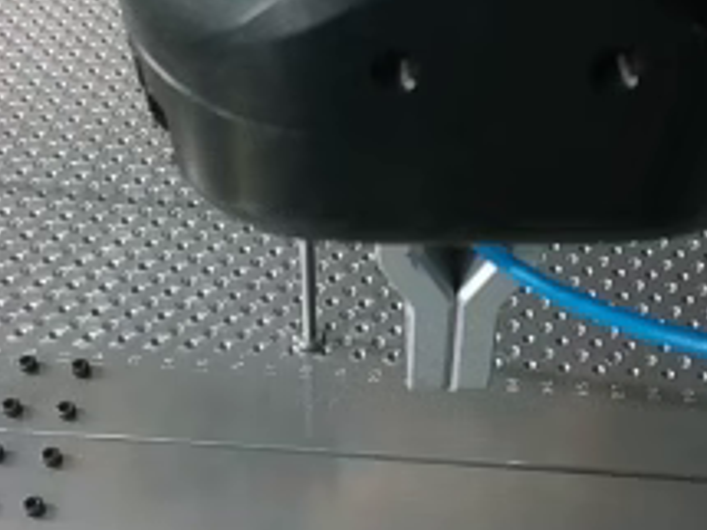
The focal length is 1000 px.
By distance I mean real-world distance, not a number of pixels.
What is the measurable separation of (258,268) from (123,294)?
8.4cm

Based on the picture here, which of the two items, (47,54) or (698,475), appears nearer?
(698,475)

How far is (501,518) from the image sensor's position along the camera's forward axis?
51.0 cm

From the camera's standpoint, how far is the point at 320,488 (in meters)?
0.522

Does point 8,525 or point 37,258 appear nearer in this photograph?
point 8,525

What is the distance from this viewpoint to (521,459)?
536mm

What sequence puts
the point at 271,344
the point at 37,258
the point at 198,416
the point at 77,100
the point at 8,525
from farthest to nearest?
the point at 77,100 > the point at 37,258 > the point at 271,344 > the point at 198,416 > the point at 8,525

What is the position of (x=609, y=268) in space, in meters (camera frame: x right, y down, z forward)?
(0.164, 0.002, 0.638)

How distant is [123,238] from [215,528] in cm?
22.5

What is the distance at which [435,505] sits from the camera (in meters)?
0.515

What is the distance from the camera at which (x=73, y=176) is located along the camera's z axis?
0.694 metres

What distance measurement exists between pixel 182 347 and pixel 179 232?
9.9cm

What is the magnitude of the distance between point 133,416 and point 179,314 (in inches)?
3.04

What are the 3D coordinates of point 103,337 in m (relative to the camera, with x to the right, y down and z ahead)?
(-0.148, 0.043, 0.592)

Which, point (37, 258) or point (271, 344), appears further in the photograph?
point (37, 258)

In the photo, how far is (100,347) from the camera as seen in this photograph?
587 mm

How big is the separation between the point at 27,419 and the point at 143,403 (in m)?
0.062

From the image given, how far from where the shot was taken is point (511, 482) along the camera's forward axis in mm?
526

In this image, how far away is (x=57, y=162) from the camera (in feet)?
2.305

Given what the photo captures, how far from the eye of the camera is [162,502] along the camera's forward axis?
1.691 ft

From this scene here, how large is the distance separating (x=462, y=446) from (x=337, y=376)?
0.275 feet

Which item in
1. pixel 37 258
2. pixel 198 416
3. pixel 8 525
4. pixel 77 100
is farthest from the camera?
pixel 77 100

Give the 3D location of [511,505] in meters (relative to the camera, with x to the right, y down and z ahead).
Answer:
(0.082, 0.125, 0.515)
